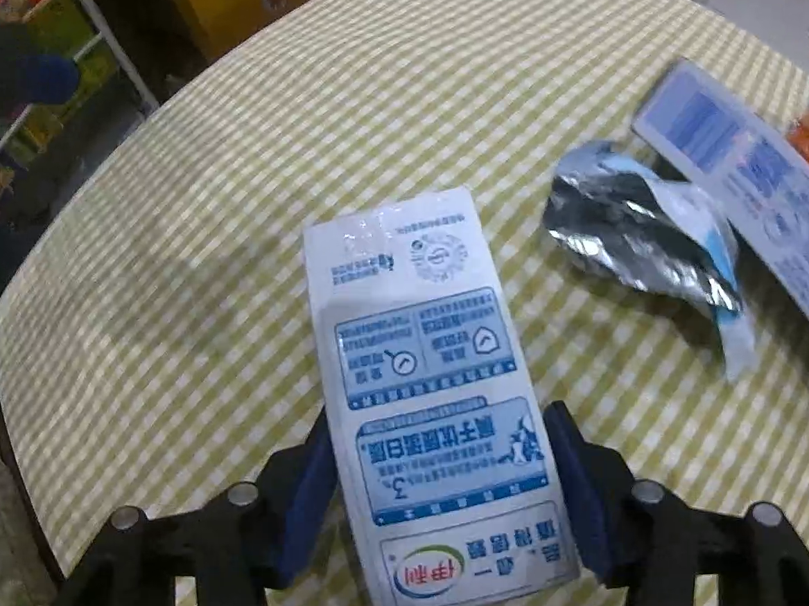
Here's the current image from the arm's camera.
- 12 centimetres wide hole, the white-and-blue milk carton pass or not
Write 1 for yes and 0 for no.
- 1
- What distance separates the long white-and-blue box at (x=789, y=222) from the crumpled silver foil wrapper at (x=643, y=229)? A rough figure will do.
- around 6 centimetres
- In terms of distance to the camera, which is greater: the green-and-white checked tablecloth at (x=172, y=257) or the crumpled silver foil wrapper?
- the green-and-white checked tablecloth
